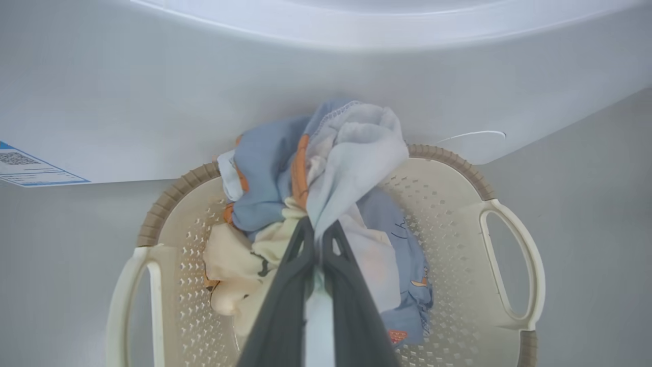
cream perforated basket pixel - (459, 239)
